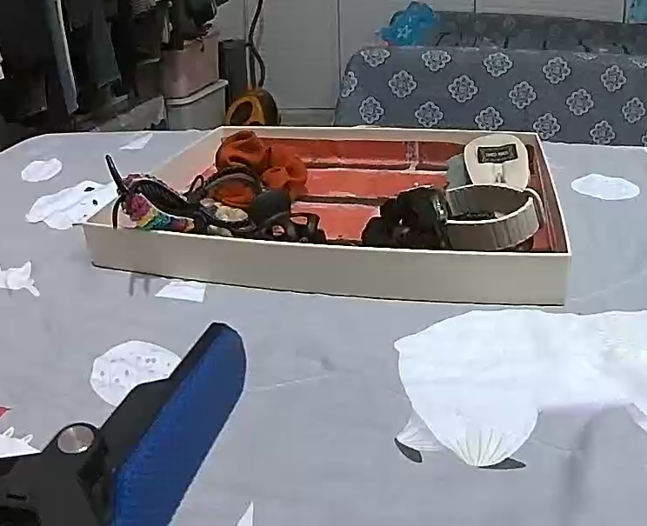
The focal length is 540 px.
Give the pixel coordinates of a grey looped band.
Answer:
(502,219)

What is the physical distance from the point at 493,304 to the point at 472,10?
3.351 m

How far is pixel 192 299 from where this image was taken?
1.096 feet

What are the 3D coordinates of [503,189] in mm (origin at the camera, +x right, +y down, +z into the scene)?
(116, -47, 332)

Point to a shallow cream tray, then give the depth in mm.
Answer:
[320, 269], 319 mm

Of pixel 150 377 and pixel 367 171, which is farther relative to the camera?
pixel 367 171

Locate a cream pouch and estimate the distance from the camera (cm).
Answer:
(499, 162), 40.6 cm

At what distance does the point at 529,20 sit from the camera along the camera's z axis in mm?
2912

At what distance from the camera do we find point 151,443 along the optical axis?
3.13 inches

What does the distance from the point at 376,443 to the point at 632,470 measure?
0.346ft

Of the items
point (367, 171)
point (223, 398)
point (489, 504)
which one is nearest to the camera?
point (223, 398)

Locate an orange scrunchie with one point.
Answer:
(251, 157)

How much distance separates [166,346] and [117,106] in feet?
7.597

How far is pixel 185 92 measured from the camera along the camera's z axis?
285.6 centimetres

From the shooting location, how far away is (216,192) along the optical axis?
42.0 cm

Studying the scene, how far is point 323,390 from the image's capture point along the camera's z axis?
0.253 m

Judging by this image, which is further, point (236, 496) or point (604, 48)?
point (604, 48)

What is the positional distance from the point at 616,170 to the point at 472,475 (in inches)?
14.86

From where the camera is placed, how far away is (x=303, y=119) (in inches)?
137.27

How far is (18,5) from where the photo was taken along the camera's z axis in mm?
1399

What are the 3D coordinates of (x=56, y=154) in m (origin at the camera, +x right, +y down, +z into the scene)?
(-0.348, -0.119, 0.616)
